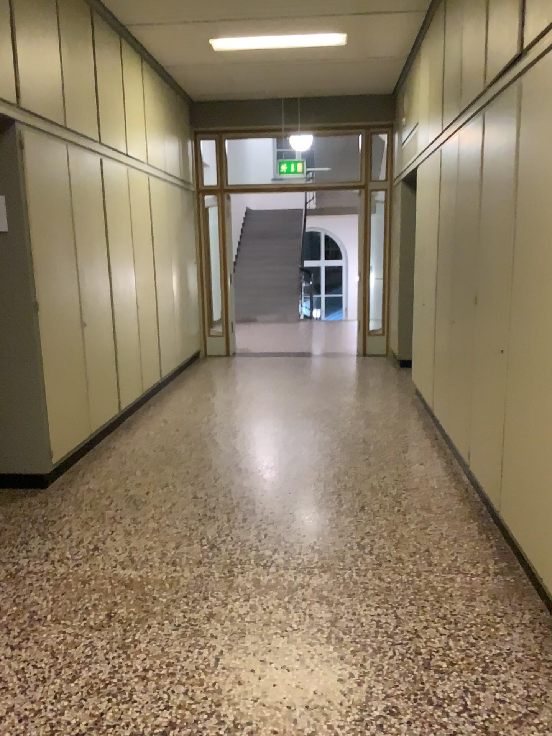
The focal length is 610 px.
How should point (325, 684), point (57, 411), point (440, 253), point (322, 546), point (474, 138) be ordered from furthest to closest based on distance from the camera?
point (440, 253) > point (57, 411) > point (474, 138) > point (322, 546) > point (325, 684)

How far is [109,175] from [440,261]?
268 centimetres

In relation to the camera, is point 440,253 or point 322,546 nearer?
point 322,546

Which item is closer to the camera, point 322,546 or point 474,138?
point 322,546

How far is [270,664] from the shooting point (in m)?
2.19

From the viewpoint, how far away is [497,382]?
296 centimetres

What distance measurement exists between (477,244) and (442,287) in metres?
1.01

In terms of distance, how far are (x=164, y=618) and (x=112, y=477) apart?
5.47ft

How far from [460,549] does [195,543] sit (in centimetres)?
130

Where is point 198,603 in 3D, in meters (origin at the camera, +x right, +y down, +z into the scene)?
(-0.32, 1.02, 2.57)

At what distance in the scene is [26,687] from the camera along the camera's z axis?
2102mm

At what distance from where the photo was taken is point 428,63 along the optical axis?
486 cm

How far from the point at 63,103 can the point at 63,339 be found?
157 cm

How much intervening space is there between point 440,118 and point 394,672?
12.1 feet

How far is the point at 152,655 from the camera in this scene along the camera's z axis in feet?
7.37

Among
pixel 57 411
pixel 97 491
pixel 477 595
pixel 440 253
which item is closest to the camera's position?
pixel 477 595

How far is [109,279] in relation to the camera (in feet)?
16.0

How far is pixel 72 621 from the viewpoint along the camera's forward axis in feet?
8.06

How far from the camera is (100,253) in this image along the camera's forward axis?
4.72 meters

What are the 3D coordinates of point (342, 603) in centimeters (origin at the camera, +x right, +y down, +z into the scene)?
(28, 101, 255)

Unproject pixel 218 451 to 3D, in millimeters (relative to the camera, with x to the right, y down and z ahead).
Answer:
(-411, 667, 4473)

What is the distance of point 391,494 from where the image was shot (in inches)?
143

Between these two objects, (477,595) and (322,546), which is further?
(322,546)
